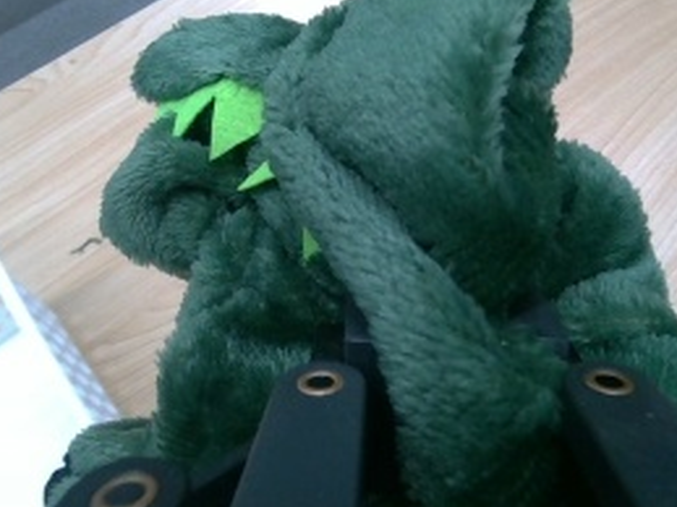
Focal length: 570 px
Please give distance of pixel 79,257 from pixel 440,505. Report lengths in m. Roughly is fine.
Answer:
0.33
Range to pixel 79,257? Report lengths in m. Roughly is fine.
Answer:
0.36
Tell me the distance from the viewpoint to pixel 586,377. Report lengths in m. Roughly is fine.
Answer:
0.07
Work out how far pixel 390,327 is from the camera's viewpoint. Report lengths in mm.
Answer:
77
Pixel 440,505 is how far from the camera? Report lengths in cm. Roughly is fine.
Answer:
7
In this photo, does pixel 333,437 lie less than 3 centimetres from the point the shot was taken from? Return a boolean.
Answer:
false
